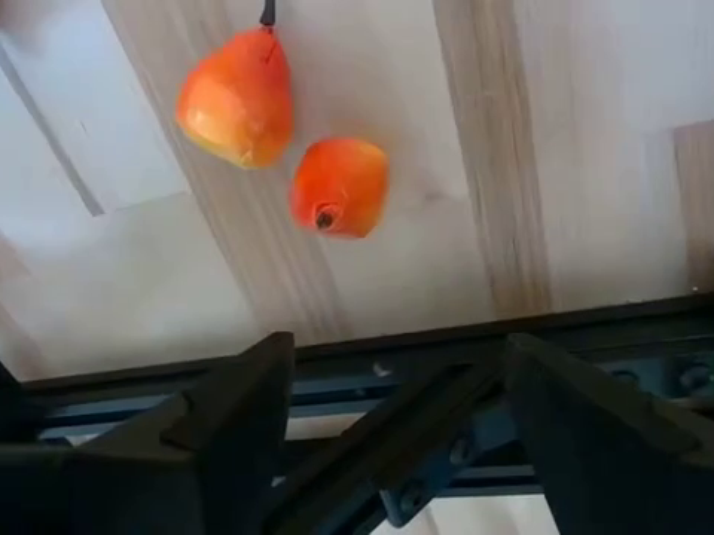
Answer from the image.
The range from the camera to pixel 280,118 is 12.8 centimeters.
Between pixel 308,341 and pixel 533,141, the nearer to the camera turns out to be pixel 533,141.
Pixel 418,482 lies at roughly 13.6 centimeters from the camera.
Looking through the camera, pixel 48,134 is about 16.1 centimeters away.
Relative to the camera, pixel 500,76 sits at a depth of 13.1 centimeters.
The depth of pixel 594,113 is 13.2 centimeters.
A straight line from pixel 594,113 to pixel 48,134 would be 17.1 centimeters long.
